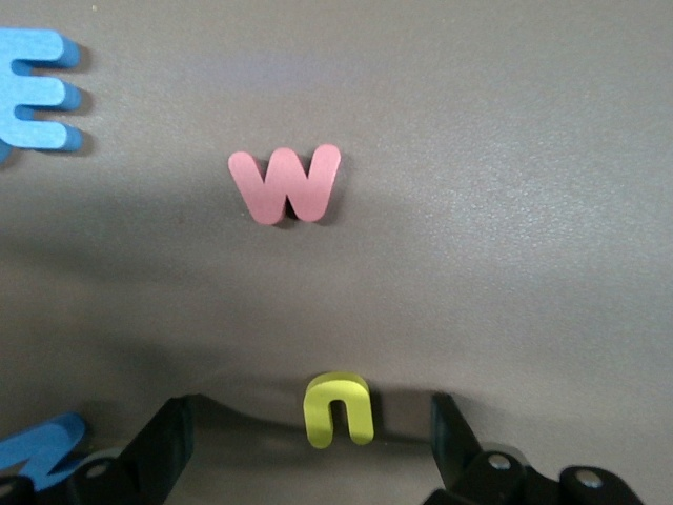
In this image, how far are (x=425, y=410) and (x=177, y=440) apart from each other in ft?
0.282

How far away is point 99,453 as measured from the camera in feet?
0.474

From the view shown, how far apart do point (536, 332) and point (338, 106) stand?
4.09 inches

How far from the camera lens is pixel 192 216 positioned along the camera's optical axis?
14.0 centimetres

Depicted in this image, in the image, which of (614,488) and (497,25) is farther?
(497,25)

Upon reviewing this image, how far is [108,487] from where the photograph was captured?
9.7 centimetres

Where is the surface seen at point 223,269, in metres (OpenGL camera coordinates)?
(-0.040, -0.006, -0.142)

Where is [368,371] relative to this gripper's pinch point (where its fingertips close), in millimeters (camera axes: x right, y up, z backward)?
(21, 18, 19)

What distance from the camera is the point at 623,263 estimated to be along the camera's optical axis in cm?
13.9

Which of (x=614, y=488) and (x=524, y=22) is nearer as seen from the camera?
(x=614, y=488)

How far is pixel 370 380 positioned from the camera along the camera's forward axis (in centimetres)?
14.5

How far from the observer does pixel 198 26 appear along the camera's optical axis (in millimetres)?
134

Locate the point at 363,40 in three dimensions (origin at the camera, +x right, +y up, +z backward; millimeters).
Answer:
(8, 70, -133)

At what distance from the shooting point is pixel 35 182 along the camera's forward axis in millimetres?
140

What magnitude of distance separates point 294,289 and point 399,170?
0.177 feet

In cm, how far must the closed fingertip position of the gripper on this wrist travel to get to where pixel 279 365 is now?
2.9

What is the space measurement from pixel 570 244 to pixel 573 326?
0.095ft

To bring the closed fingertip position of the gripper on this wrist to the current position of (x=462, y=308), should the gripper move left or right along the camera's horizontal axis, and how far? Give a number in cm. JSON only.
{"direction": "right", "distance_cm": 5.4}

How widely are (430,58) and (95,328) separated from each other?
14.9 centimetres

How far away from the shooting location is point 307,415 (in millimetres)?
138

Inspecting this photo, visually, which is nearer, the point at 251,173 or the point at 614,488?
the point at 614,488

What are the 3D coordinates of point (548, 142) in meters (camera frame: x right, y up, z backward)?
(0.070, 0.037, -0.135)

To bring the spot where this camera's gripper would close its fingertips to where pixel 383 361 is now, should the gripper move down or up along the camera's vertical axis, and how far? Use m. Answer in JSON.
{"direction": "up", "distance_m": 0.022}

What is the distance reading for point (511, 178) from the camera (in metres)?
0.137

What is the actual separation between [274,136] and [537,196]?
0.091m
